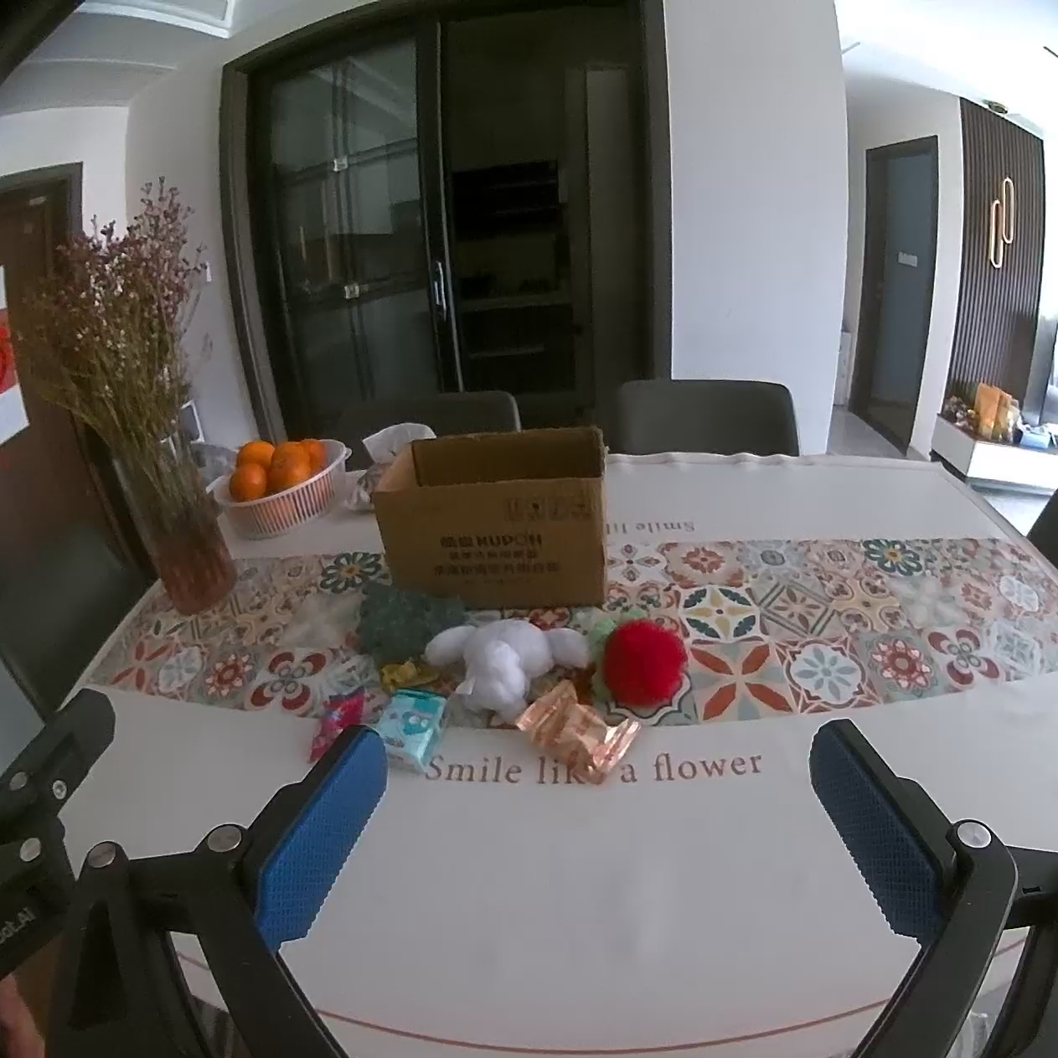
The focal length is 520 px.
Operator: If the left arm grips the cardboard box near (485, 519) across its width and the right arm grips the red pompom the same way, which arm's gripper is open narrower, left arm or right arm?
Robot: right arm
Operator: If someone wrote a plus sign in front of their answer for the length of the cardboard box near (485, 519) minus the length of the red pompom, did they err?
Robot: no
